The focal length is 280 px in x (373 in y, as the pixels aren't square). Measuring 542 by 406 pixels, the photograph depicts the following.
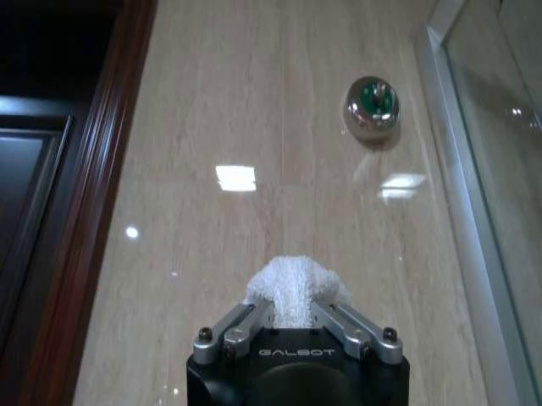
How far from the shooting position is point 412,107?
432mm

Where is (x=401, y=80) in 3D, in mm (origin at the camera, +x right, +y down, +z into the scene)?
(207, -157, 448)

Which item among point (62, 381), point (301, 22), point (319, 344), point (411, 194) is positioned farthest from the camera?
point (301, 22)

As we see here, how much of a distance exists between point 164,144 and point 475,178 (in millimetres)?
427

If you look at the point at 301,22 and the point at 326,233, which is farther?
the point at 301,22

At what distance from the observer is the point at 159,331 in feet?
1.044

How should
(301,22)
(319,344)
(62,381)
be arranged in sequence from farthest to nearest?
(301,22) > (62,381) > (319,344)

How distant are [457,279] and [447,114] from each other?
0.584ft

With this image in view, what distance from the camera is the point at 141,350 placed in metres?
0.312

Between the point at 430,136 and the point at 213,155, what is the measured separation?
324 millimetres

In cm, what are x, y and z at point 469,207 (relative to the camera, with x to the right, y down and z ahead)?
(25.2, -0.1, 35.6)

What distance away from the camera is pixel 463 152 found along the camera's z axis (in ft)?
1.236

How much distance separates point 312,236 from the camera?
0.358m

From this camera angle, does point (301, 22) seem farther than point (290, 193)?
Yes

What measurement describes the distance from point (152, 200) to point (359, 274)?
0.281 m

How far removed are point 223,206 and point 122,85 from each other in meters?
0.216

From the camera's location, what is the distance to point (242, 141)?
402 mm

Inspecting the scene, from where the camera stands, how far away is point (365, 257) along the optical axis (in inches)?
13.82

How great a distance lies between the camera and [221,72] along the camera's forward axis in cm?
44.0

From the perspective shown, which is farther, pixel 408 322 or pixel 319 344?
pixel 408 322

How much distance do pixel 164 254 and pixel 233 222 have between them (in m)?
0.091

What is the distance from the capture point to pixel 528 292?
1.008 feet

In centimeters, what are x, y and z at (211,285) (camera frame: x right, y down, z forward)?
(-7.8, 7.0, 33.6)
